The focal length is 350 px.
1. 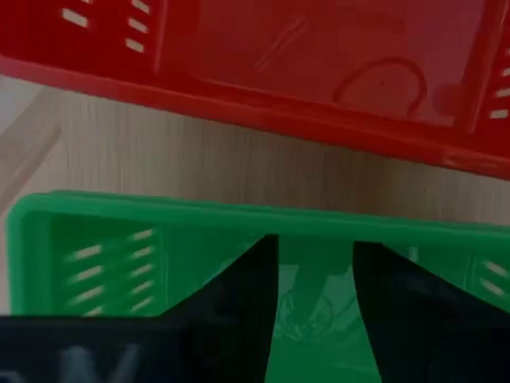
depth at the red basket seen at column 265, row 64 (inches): 6.7
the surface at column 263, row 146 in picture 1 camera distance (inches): 7.2
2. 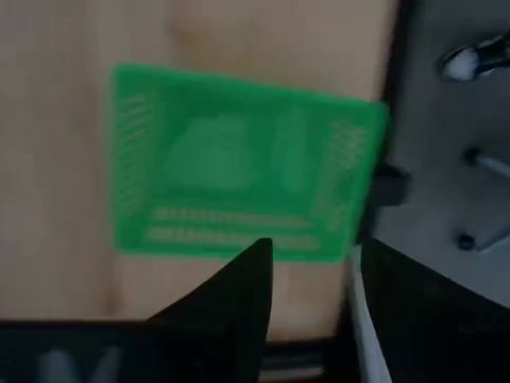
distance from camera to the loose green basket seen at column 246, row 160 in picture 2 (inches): 10.4
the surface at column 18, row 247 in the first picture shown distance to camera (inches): 3.8
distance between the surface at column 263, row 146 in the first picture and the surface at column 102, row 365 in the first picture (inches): 6.1
